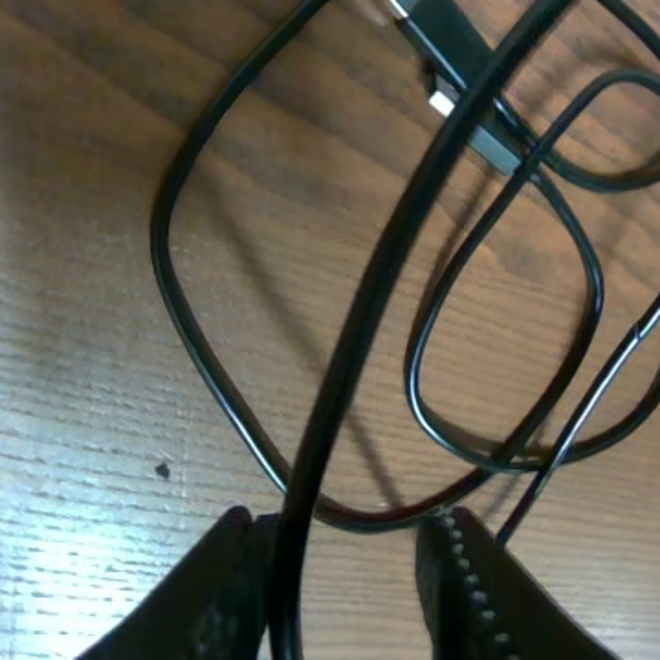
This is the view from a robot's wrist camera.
Question: quick check: the wood grain left or right of the tool tip
Answer: Left.

Question: Estimate the distance from the camera to the wood grain. [centimeters]
Answer: 14.2 cm.

